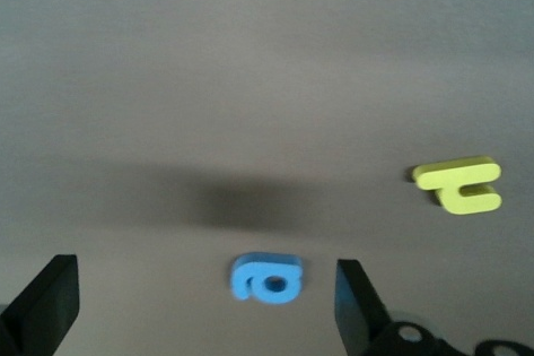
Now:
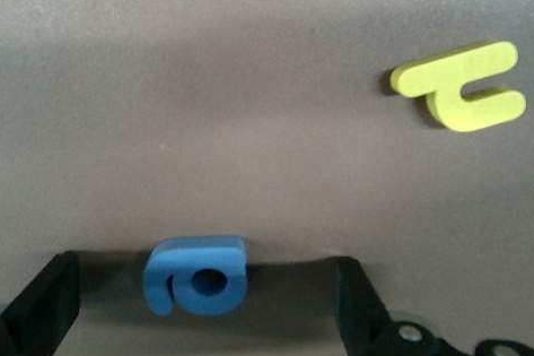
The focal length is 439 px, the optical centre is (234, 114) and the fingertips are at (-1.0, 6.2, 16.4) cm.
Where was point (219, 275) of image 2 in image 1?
[283, 280]
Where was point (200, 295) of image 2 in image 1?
[269, 291]
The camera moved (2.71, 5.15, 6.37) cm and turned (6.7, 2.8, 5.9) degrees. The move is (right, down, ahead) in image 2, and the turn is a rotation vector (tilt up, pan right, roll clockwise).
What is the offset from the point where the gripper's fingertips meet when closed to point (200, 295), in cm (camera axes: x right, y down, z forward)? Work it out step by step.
Match in image 1: (269, 291)
Lens distortion: small
Without the rotation = (269, 291) rotated by (-6.7, -2.8, -5.9) degrees = (271, 349)
Parallax in x = 271 − 200 = 71 px
Pixels from centre = 271 − 234 = 37 px
Depth = (focal length × move right − pixels from centre × move ahead) / parallax = (439 × 2.71 − 37 × 6.37) / 71 = (1189.69 − 235.69) / 71 = 954 / 71 = 13.4 cm
Right of the camera = (x − centre x) × depth / focal length = (200 − 234) × 13.4 / 439 = -1.0 cm
Down from the camera = (y − centre y) × depth / focal length = (295 − 114) × 13.4 / 439 = 5.5 cm
From the fingertips = (right, down, depth) − fingertips = (-1.0, 5.5, 13.4) − (-1.0, 6.2, 16.4) = (0.0, -0.7, -3.0) cm
Between the fingers? maybe
